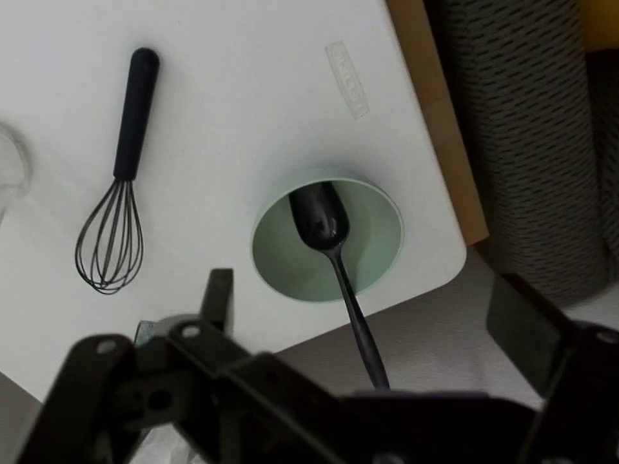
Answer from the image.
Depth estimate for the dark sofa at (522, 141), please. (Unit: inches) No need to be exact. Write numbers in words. twenty-three inches
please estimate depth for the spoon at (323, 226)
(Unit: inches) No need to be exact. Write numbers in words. nineteen inches
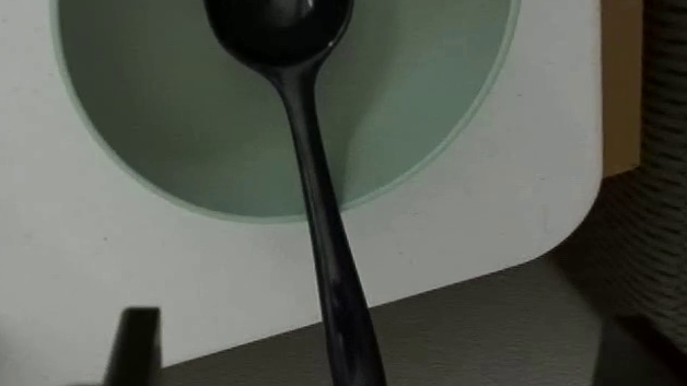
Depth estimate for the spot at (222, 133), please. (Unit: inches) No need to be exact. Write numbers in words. twelve inches
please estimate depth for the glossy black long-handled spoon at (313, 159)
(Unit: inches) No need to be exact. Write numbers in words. eleven inches
